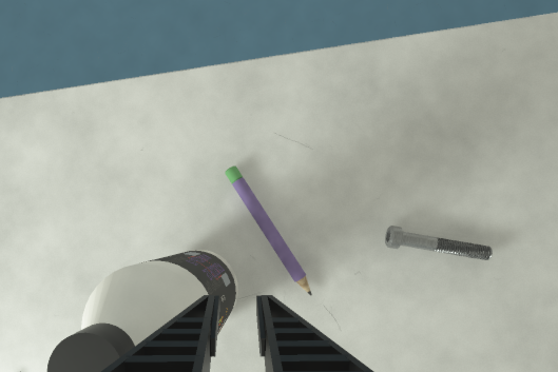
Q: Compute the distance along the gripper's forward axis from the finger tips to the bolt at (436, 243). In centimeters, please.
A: Looks like 14.8 centimeters.
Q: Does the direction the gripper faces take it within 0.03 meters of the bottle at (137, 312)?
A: No.
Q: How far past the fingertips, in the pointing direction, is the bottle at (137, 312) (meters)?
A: Roughly 0.033 meters.
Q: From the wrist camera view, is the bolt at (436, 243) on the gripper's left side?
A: No.
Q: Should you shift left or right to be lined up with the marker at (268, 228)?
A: Right, I think.
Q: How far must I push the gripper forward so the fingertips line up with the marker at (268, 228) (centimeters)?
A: Estimated 17.1 centimeters.
